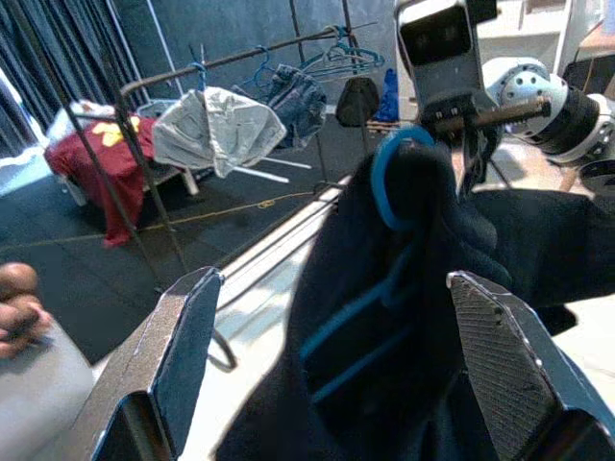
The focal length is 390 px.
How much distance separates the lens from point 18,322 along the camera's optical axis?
97.5cm

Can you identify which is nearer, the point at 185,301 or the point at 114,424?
the point at 114,424

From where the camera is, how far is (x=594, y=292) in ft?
1.084

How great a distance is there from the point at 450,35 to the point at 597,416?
24.7 cm

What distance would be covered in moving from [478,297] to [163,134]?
1141mm

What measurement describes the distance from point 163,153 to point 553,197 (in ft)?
3.415

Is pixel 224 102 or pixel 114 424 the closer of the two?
pixel 114 424

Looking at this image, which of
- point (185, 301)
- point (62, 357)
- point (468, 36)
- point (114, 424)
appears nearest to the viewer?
point (114, 424)

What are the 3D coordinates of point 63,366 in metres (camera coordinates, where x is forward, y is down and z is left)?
(0.936, 0.332, 0.602)

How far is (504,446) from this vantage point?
0.256ft

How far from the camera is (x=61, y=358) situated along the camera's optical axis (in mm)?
950

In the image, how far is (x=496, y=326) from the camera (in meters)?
0.086

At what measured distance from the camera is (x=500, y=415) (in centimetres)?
8.0

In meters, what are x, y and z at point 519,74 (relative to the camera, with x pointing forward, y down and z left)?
(0.348, -0.140, -0.187)

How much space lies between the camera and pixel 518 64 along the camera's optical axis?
0.350 metres

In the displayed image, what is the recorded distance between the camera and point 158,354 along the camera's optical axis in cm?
7.3
